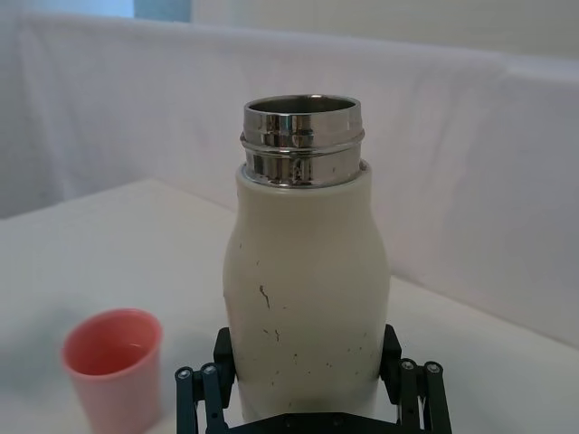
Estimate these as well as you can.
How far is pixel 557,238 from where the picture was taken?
37.4cm
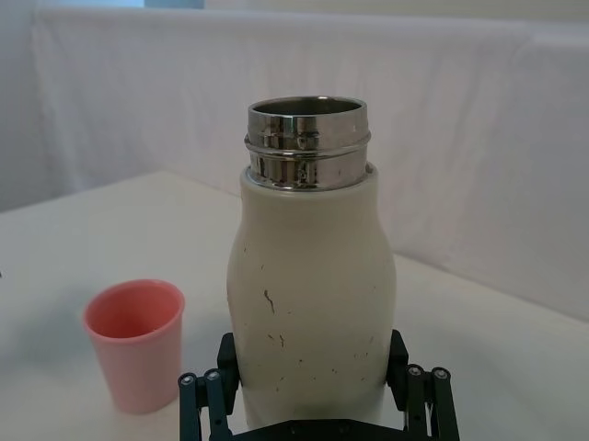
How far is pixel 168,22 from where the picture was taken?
57.4cm
